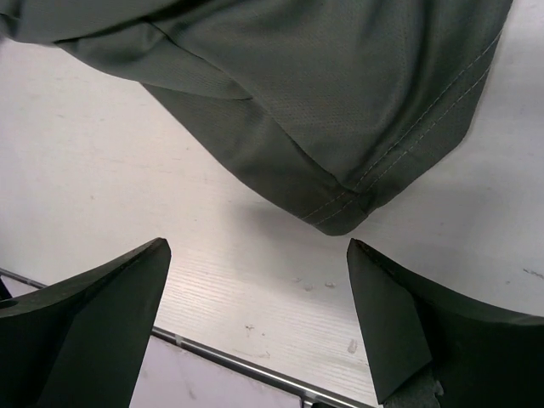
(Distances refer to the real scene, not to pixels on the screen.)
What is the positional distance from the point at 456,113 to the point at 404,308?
85 mm

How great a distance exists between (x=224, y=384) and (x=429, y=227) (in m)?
0.24

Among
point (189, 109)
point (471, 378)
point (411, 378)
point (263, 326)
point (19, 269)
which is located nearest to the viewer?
point (471, 378)

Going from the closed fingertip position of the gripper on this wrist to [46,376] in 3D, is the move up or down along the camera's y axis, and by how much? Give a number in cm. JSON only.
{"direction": "down", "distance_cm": 1.8}

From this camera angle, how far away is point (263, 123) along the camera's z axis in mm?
167

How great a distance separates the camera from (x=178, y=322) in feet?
0.96

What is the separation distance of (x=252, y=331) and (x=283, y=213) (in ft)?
0.38

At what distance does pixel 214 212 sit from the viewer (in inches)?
8.30

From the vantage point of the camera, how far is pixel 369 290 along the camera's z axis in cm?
11.9

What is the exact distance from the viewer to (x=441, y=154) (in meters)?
0.14

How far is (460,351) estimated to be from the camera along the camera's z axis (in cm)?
6.2

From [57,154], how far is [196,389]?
0.26 m

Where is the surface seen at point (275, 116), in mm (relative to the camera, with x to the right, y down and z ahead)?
(2, -45, 162)

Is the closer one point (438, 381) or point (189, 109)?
point (438, 381)

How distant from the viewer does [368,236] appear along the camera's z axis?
0.17 metres

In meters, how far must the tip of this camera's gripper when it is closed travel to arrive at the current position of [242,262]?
0.08

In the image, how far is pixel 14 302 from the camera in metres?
0.08

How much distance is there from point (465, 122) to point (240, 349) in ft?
0.76

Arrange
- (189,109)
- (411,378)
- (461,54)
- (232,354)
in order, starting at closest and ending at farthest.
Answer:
(411,378) < (461,54) < (189,109) < (232,354)

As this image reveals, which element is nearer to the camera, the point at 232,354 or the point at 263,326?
the point at 263,326

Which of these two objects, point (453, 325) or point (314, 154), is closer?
point (453, 325)

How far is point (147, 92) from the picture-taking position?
0.611ft

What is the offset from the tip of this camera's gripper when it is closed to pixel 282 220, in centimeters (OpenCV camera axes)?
(1.2, -1.0, 4.3)

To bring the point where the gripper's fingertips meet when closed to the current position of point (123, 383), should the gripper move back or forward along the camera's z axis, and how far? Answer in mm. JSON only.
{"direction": "back", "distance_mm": 45}

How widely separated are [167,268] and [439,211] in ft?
0.41

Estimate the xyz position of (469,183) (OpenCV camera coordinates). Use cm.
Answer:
(8.5, -1.1, 14.1)

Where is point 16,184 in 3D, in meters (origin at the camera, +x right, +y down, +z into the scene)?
(-0.227, -0.022, 0.292)
